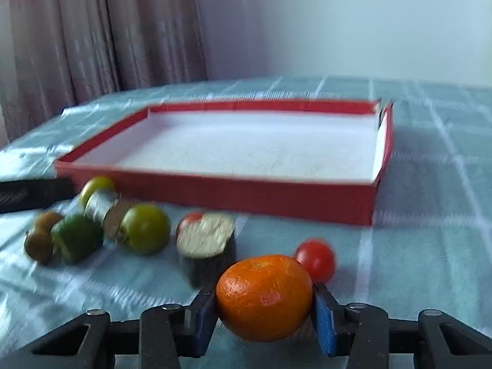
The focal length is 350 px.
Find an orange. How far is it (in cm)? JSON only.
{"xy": [263, 294], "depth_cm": 11.9}
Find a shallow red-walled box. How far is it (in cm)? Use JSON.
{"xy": [289, 158], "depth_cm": 33.1}
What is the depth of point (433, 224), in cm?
22.2
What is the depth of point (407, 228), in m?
0.223
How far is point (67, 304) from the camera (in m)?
0.189
